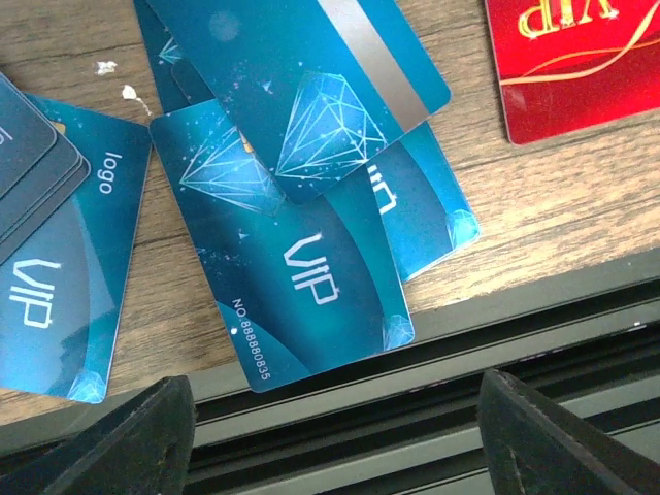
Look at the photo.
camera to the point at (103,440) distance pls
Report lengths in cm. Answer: Approximately 6.2 cm.
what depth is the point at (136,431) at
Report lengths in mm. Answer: Approximately 70 mm.
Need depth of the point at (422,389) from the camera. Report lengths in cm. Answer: Approximately 15.2 cm.
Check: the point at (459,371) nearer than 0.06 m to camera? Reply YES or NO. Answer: NO.
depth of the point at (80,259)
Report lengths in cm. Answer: Approximately 11.5 cm.
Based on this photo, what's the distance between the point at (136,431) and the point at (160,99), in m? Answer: Approximately 0.084 m.
